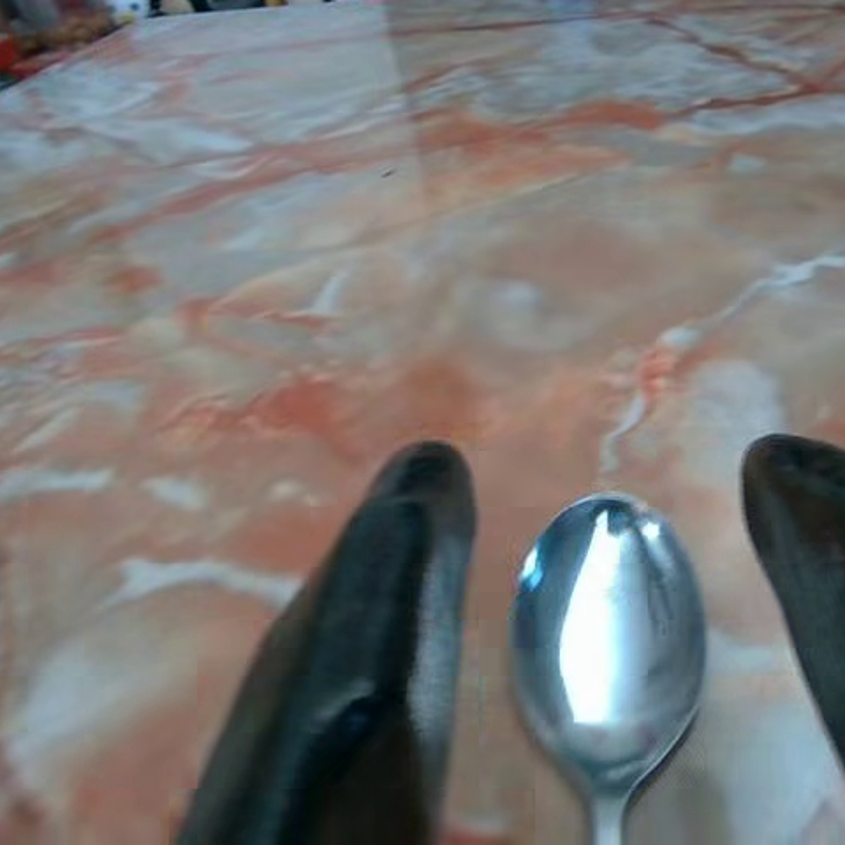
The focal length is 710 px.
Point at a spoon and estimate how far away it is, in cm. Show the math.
Position in the image: (606, 631)
Edges: (509, 668), (705, 668)
Size in pixels = 705 − 509 = 196 px
True size ≈ 3.7 cm
Distance = focal length × true size ÷ size in pixels = 710 × 3.7 ÷ 196 = 13.4 cm
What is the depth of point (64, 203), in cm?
34.9
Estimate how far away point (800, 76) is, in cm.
40.0
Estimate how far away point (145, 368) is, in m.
0.236
